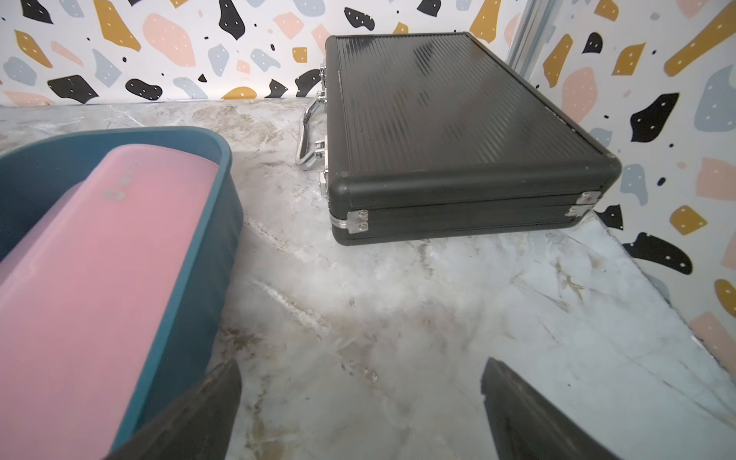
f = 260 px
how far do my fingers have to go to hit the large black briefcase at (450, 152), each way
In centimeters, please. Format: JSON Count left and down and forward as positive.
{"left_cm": -6, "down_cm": -5, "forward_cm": 13}

